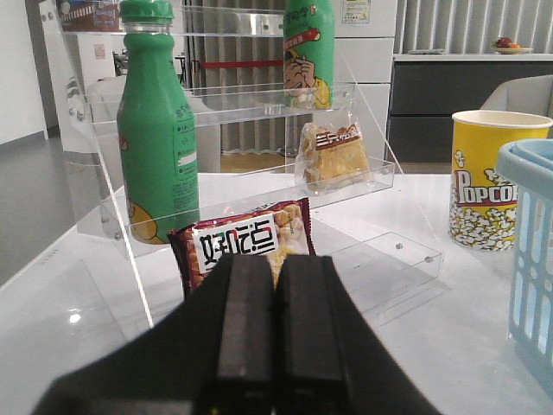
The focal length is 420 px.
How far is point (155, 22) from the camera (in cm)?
33.7
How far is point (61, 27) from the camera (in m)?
0.433
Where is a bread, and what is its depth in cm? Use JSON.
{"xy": [333, 159], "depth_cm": 49.5}
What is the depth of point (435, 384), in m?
0.359
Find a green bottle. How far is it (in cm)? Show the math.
Pixel: (156, 130)
Edge pixels: (116, 123), (195, 119)
Span in pixels = √((195 - 116)² + (123 - 119)²) = 79 px
Actual span ≈ 6.5 cm
Depth = focal length · actual span / span in pixels = 420 · 6.5 / 79 = 34.6 cm
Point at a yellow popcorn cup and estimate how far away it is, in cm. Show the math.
Pixel: (488, 181)
Edge pixels: (492, 250), (503, 111)
Span in pixels = √((503 - 492)² + (250 - 111)²) = 139 px
Actual span ≈ 19.7 cm
Depth = focal length · actual span / span in pixels = 420 · 19.7 / 139 = 59.5 cm
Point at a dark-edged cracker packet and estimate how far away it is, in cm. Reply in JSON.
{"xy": [246, 246], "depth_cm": 37.5}
